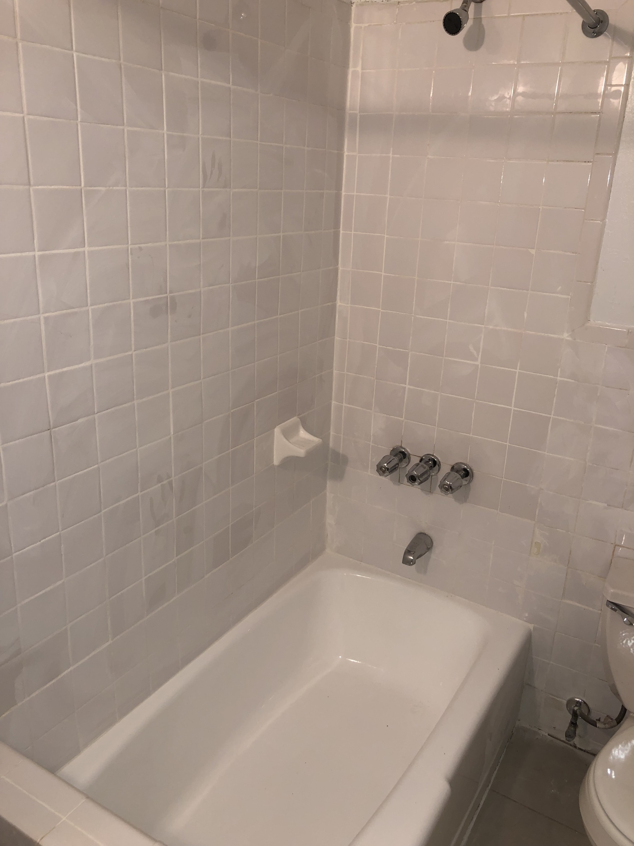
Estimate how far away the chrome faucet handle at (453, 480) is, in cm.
201.8
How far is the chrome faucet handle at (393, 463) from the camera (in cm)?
212.1
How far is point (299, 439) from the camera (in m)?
1.968
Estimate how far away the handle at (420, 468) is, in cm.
206.9
